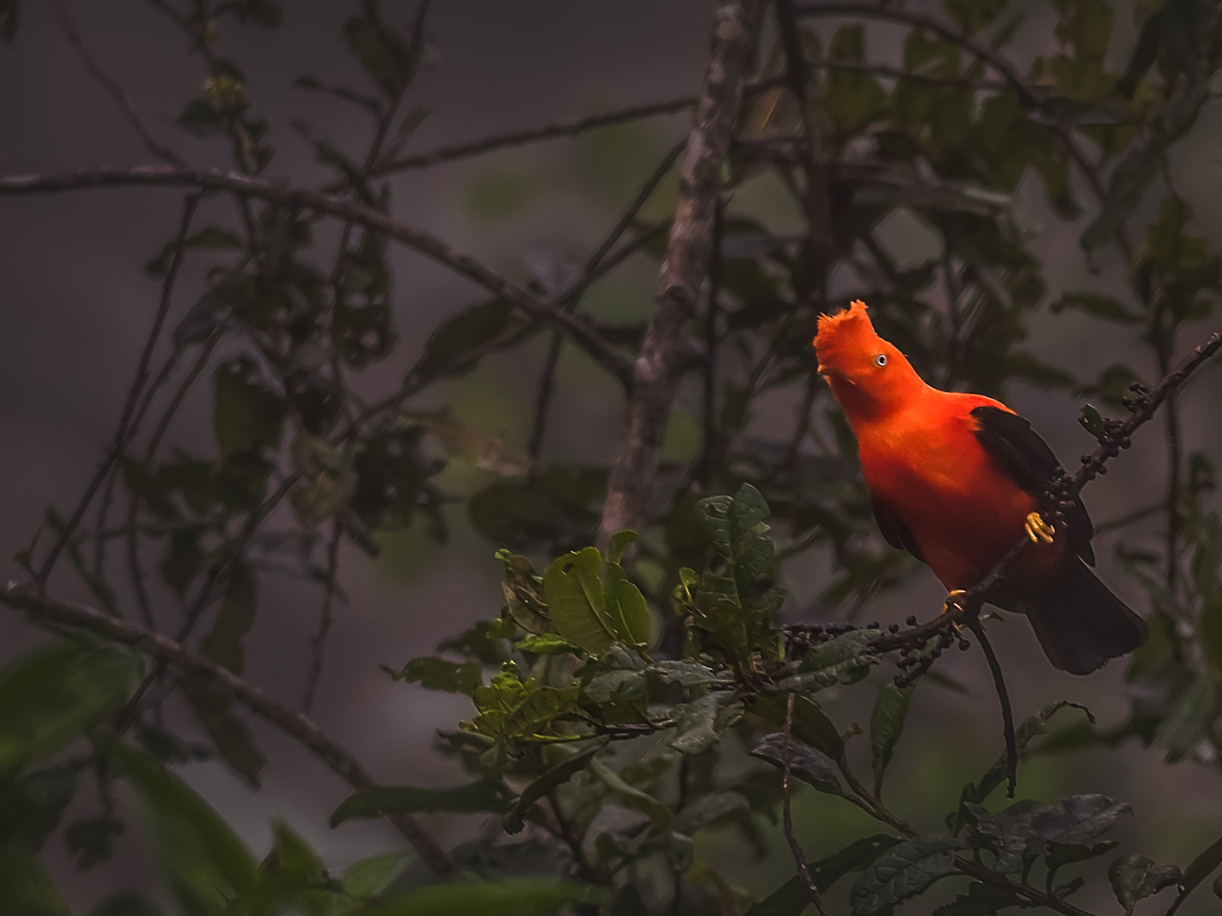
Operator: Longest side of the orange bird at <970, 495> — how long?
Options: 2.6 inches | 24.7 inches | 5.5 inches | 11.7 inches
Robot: 11.7 inches
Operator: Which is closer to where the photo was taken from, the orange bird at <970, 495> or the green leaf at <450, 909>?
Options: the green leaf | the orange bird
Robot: the green leaf
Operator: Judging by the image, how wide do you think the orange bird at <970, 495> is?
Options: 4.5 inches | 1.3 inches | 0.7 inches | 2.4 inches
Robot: 4.5 inches
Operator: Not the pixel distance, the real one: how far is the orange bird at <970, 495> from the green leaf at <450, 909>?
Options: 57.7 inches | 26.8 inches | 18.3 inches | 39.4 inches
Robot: 18.3 inches
